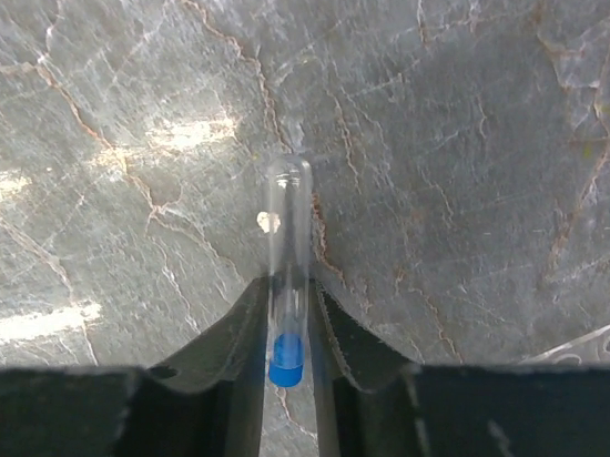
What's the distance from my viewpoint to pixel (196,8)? 4.4 inches
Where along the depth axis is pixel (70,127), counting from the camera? 5.0 inches
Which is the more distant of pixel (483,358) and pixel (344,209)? pixel (483,358)
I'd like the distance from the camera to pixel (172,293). 6.0 inches
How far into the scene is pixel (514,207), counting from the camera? 5.4 inches
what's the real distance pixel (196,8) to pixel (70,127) 2.0 inches
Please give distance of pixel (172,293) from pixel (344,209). 2.7 inches
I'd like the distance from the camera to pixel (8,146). 5.1 inches
